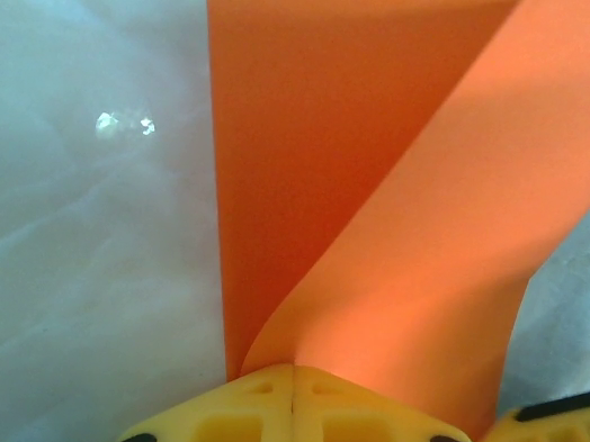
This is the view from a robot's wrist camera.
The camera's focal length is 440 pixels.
the paper at (309,178) depth:
0.08 m
the table at (61,234) depth:
0.06 m
pixel (255,231) depth:
0.08 m
pixel (291,242) depth:
0.08 m
